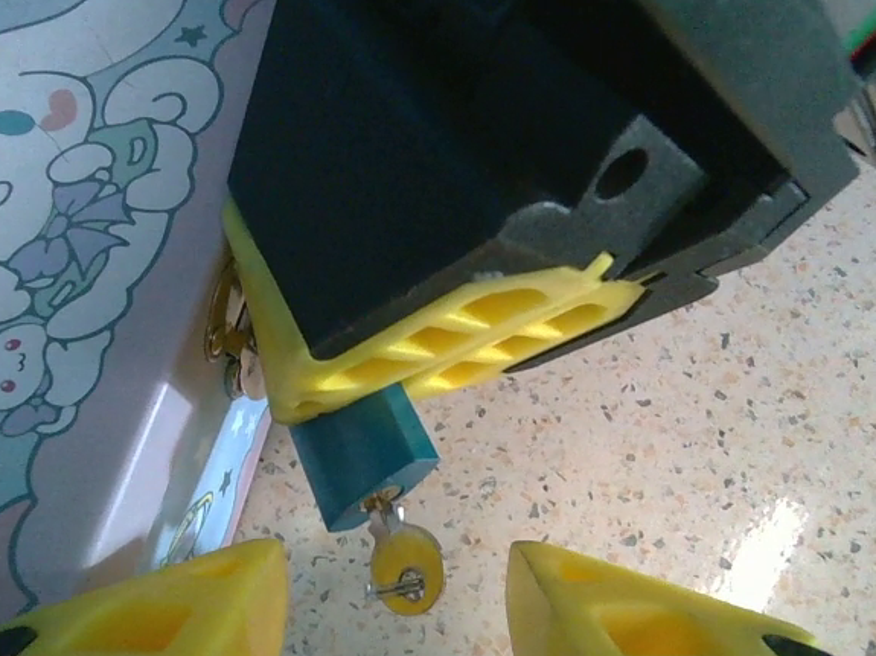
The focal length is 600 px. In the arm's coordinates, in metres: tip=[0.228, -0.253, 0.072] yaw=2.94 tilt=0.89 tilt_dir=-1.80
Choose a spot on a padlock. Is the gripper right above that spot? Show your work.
Padlock: at (366, 463)
Spot straight below the gripper: (395, 574)
Offset right in the image ≈ -0.006 m
Offset up in the image ≈ 0.017 m
Image right, in the arm's axes = (cos(yaw), sin(yaw)) = (cos(2.94), sin(2.94)) = (-0.980, 0.200)
Image up, in the arm's axes = (-sin(yaw), cos(yaw)) = (-0.200, -0.980)
Move = offset right × image right + offset up × image up = -0.006 × (-0.980, 0.200) + 0.017 × (-0.200, -0.980) = (0.002, -0.018) m
Goal = tip + move = (0.228, -0.253) + (0.002, -0.018) = (0.230, -0.271) m
Length of the move = √(0.002² + (-0.018)²) = 0.018 m
Lined up (within 0.02 m)? 0.018 < 0.02, so yes
